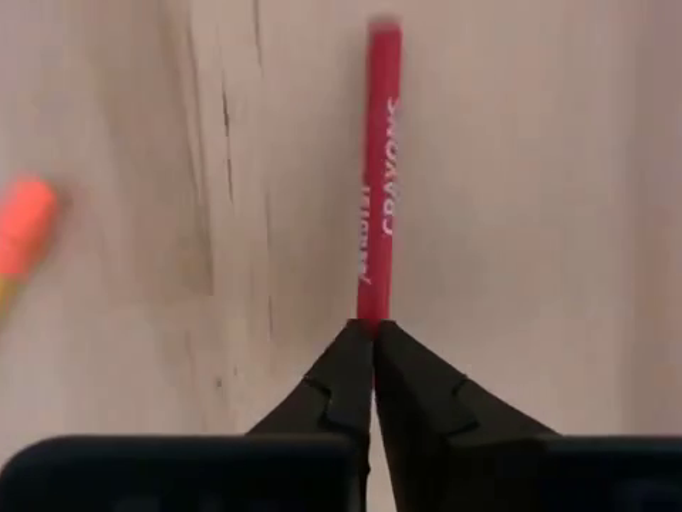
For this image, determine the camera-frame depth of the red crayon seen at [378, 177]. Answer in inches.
4.1 inches

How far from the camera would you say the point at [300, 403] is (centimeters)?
6.6 centimeters

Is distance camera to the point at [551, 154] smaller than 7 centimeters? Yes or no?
no

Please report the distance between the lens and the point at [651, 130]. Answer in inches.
4.7 inches

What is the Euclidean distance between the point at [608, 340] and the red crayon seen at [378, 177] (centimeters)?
8.1 centimeters

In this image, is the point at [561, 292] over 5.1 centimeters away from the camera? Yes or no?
yes

